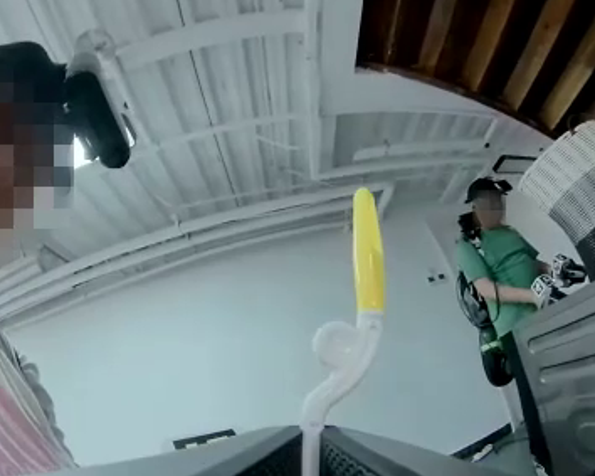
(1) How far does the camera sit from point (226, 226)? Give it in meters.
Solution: 2.154
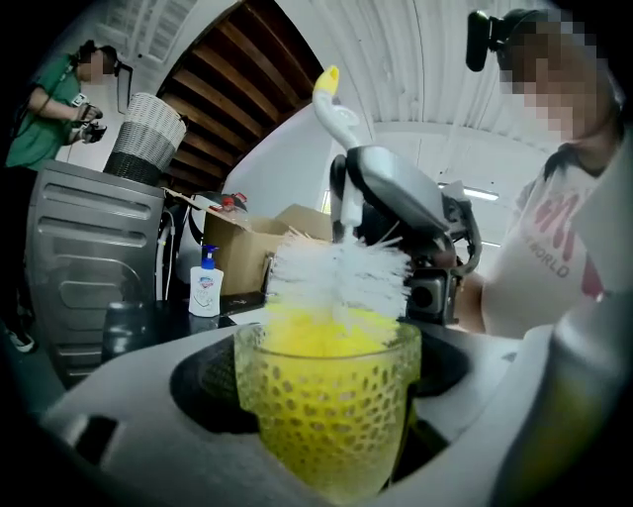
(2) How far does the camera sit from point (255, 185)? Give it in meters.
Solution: 1.658
